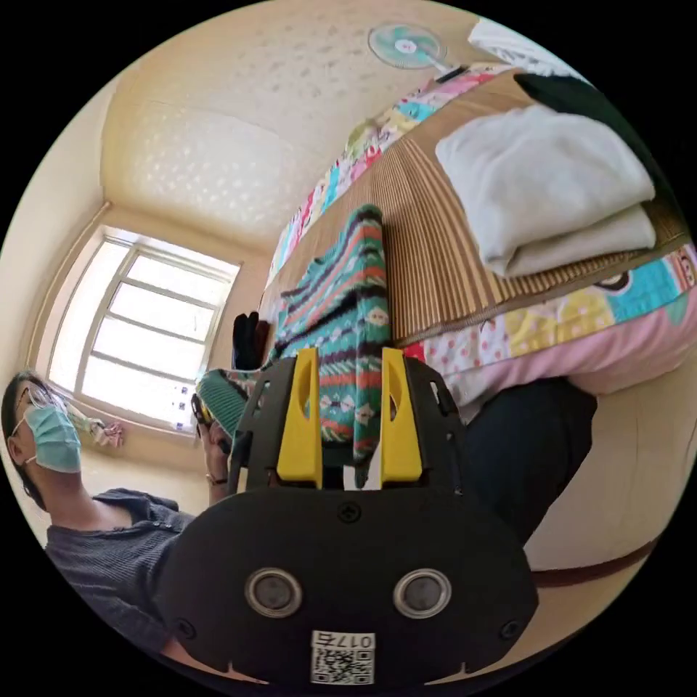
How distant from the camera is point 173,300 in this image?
1.789m

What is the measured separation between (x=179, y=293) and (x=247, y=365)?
5.926 feet

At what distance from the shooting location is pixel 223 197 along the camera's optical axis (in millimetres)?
1479

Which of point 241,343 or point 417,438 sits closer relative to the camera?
point 417,438

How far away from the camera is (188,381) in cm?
172.5

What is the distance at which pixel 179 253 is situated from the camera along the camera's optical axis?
5.864ft

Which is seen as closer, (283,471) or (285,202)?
(283,471)

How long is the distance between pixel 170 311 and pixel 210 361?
2.719 ft

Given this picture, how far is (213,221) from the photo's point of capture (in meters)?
1.759

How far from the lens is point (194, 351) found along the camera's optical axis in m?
1.852

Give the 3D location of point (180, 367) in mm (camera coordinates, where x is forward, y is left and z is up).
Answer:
(1729, 1786, -108)

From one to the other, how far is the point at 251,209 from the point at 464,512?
253.0 cm

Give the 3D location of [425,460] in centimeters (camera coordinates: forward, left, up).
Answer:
(6.3, -2.7, -3.6)

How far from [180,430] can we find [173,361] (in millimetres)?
715

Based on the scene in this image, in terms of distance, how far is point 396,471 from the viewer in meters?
0.060

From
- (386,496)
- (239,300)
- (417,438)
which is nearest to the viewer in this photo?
(386,496)

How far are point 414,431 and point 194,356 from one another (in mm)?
2456

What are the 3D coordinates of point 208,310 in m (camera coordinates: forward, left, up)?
(2.030, 1.641, 0.545)

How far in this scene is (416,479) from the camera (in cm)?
5.9

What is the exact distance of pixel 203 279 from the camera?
2038mm

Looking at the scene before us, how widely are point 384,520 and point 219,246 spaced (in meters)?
2.912

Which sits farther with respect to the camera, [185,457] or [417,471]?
[185,457]

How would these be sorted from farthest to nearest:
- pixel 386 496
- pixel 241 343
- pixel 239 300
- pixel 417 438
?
pixel 239 300, pixel 241 343, pixel 417 438, pixel 386 496
